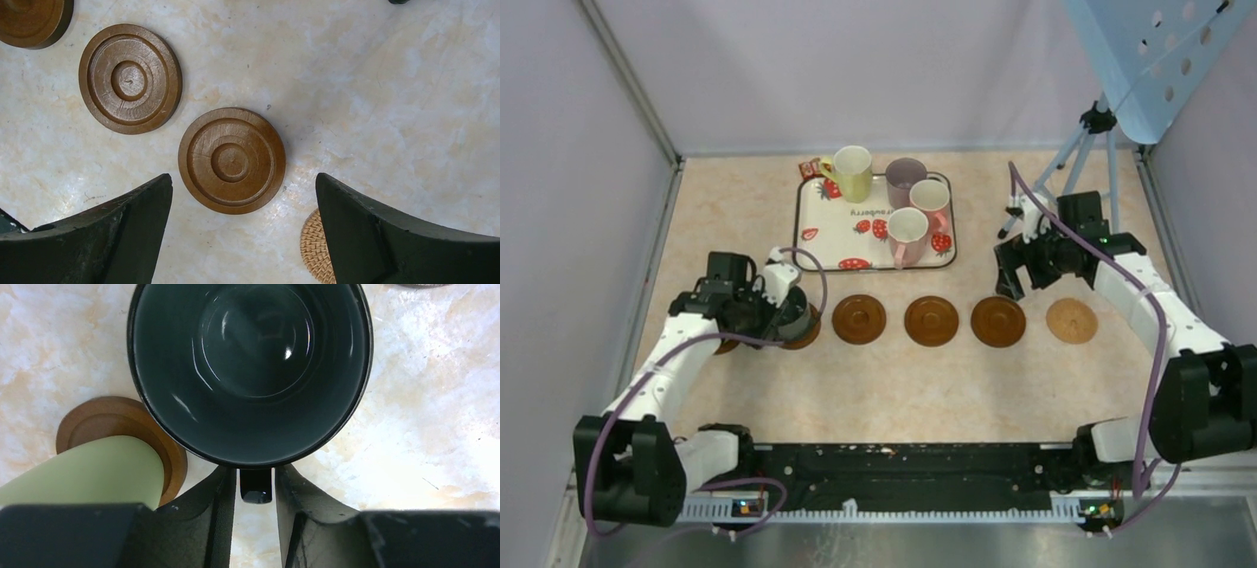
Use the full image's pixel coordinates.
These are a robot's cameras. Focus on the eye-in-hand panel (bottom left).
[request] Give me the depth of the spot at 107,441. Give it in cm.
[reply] 19.0 cm
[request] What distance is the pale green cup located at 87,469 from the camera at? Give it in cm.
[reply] 14.8 cm
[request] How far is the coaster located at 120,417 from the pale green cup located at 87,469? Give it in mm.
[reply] 66 mm
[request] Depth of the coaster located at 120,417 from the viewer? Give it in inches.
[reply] 8.1 in
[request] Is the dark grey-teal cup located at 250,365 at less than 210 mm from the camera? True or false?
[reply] true
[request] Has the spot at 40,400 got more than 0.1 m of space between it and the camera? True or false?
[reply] true
